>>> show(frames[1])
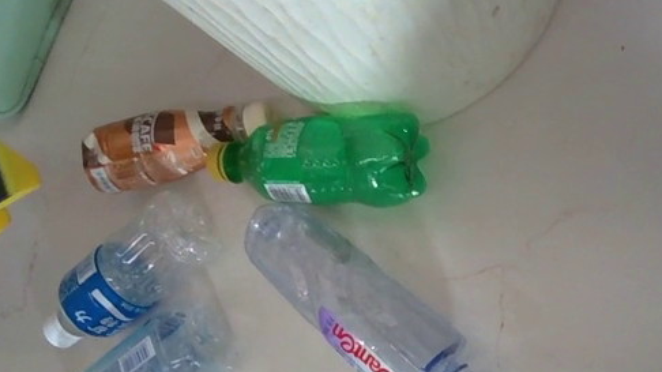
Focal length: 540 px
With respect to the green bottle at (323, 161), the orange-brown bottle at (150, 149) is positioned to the left in the frame.
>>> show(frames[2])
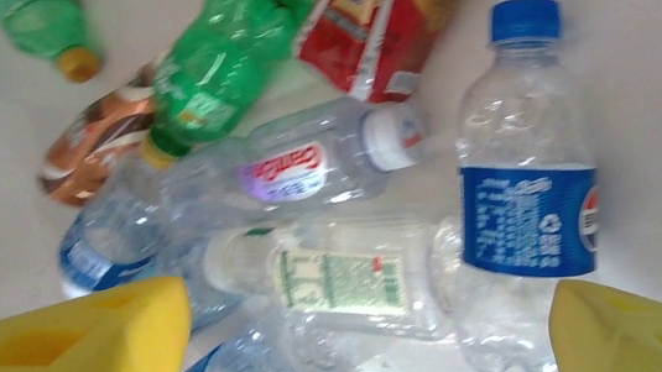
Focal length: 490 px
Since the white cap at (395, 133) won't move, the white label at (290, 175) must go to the right in the image to meet it.
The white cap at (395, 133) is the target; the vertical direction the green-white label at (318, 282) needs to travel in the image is up.
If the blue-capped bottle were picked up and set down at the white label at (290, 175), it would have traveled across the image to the left.
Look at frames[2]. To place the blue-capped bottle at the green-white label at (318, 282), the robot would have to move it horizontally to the left in the image.
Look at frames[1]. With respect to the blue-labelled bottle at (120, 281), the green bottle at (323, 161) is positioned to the right in the frame.
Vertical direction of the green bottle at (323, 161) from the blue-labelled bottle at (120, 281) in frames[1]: up
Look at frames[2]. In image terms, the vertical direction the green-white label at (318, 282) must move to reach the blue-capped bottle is up.
